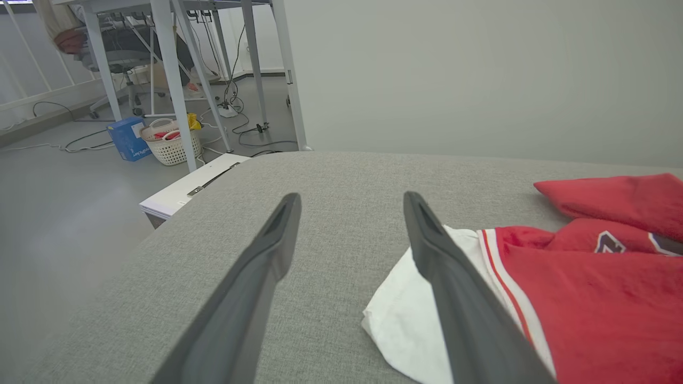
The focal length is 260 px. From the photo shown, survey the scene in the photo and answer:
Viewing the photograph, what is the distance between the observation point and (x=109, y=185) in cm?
124.7

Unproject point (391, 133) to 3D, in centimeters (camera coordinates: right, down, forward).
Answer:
(13.0, -12.8, 66.8)

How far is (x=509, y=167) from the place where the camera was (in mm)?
371

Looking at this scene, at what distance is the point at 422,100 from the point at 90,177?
169.7 centimetres

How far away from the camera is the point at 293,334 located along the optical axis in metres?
0.198

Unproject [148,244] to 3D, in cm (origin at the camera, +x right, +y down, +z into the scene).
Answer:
(-24.0, 7.6, 31.7)

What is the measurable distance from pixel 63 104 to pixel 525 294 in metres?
3.387

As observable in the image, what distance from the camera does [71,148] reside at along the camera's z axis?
5.700ft

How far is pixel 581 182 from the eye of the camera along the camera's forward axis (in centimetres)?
26.2

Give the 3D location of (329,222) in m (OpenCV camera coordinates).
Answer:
(-0.013, 0.045, 0.294)

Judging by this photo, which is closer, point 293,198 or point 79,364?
point 293,198

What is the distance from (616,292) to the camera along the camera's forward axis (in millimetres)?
177

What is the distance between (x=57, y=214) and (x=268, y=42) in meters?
2.356

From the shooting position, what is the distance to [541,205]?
0.943 feet

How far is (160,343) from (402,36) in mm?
621

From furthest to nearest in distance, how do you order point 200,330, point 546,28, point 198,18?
point 198,18
point 546,28
point 200,330

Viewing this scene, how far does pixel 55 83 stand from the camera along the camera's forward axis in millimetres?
2119

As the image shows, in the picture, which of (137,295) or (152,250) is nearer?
(137,295)

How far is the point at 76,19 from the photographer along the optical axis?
166.8 cm

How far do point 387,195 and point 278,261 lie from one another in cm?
26.1

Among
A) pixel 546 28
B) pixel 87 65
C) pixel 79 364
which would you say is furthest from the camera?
pixel 87 65

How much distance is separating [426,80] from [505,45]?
15.7cm

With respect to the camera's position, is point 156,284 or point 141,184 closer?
point 156,284
